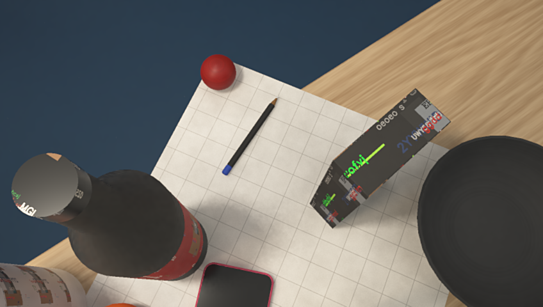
Which is farther away in this picture, the pencil near <249, 137> or the bottle near <113, 219>? Answer: My answer is the pencil.
I want the one farther from the camera, the box near <376, 156> or the ball near <218, 72>. Answer: The ball is more distant.
depth of the surface at <194, 66> Answer: Roughly 151 cm.
what depth is the surface at <10, 167> at Answer: It's roughly 139 cm from the lens.
How far does the surface at <461, 181> lie from the point of view of this shot? Answer: It's about 51 cm away.
